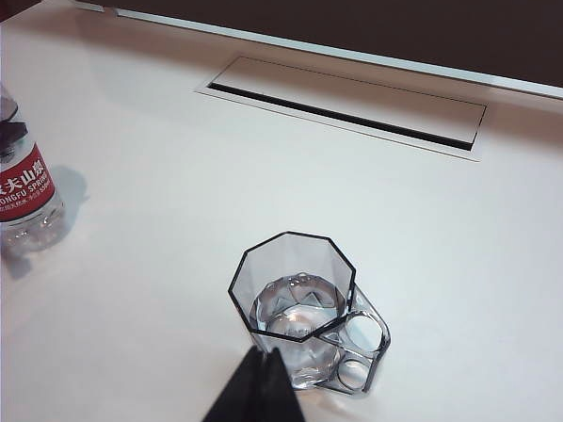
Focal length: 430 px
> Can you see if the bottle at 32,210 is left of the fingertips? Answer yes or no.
Yes
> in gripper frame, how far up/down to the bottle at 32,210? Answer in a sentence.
For the arm to point straight at the bottle at 32,210, its up/down shift in the tool frame is 13.2 centimetres down.
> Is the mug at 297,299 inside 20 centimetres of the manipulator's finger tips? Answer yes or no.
No
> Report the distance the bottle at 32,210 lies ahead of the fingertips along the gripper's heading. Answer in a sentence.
Along where the gripper points, the separation between its tips and the bottle at 32,210 is 26.2 centimetres.
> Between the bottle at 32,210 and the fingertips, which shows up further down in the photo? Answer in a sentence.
The fingertips are further down in the photo.
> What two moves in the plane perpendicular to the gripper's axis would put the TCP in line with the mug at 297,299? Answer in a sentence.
To line the gripper up with the mug at 297,299 in its own frame, it should move 0.2 centimetres left and 16.8 centimetres down.
